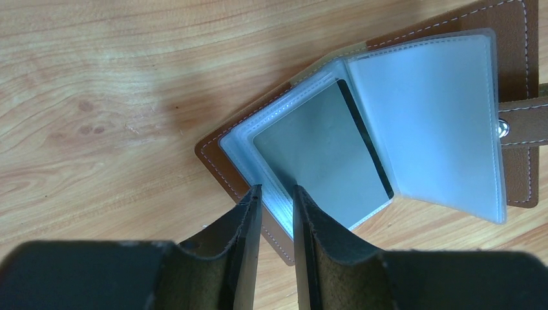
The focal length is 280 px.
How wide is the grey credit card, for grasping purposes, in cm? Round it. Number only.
5
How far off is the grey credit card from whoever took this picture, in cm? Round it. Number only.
14
